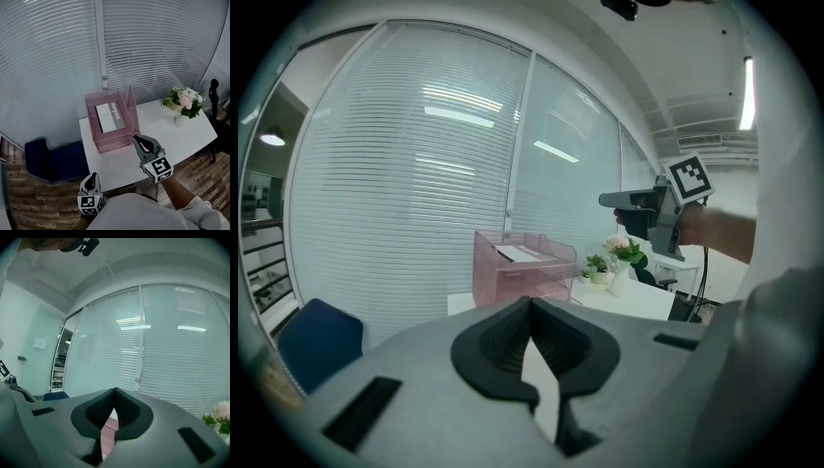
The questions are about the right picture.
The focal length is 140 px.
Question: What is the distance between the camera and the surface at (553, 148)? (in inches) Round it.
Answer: Around 29 inches.

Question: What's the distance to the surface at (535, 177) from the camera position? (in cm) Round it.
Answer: That's 70 centimetres.

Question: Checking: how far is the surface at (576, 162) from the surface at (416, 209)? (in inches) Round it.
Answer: ~37 inches

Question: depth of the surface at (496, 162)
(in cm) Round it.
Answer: Depth: 59 centimetres.

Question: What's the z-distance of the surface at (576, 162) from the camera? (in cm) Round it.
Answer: Around 84 centimetres.

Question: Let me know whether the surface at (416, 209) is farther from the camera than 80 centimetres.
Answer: no

